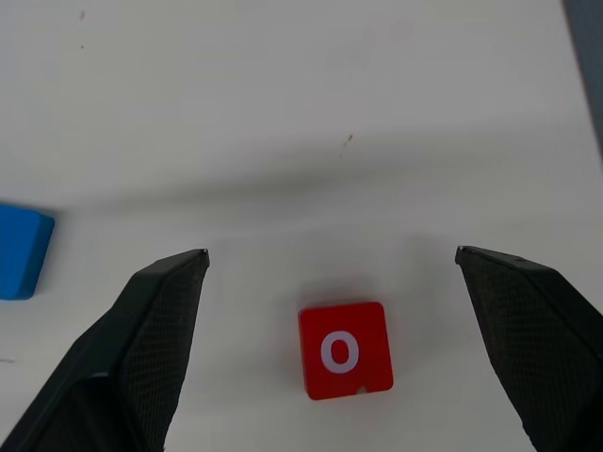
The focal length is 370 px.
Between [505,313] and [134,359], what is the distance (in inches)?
2.97

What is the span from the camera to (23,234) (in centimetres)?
13.2

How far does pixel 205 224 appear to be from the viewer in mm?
149

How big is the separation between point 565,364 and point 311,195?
110mm

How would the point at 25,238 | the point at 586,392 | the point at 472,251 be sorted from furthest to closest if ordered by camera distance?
the point at 25,238 → the point at 472,251 → the point at 586,392

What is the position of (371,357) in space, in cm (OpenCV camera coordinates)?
(2.6, 4.5, 12.6)

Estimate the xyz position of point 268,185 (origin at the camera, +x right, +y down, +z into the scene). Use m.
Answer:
(-0.012, -0.017, 0.158)

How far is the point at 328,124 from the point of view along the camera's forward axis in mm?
167

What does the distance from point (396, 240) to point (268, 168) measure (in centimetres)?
6.3

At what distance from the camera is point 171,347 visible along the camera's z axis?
0.076 m

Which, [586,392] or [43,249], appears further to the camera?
[43,249]

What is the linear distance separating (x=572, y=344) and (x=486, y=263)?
29mm

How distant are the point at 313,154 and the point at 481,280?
0.092 metres

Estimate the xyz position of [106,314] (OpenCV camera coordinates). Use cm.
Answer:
(-3.3, 1.6, 6.5)

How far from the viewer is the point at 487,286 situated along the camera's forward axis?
0.294 ft

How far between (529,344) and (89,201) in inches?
6.03

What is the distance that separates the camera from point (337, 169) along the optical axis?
6.40 inches

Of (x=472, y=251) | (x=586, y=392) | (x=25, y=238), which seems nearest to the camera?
(x=586, y=392)

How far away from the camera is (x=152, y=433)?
0.066 m

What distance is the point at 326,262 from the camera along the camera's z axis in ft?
0.499

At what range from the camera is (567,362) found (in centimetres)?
6.3

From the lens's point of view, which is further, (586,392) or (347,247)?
(347,247)
